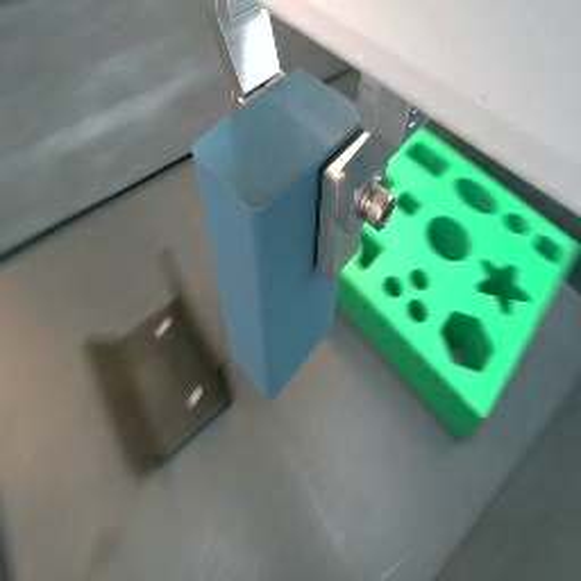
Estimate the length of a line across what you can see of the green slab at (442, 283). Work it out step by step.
Actual span ≈ 23.1 cm
Endpoints: (388, 357), (510, 193)
Span in the image = √((510 − 388)² + (357 − 193)²) = 204 px
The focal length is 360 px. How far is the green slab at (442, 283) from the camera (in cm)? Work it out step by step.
Depth = focal length × actual span ÷ span in the image = 360 × 23.1 ÷ 204 = 40.8 cm
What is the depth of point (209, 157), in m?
0.114
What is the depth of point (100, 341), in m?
0.375
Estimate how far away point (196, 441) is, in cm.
35.8
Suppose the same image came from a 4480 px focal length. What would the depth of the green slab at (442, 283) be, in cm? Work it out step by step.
Depth = focal length × actual span ÷ span in the image = 4480 × 23.1 ÷ 204 = 507.3 cm
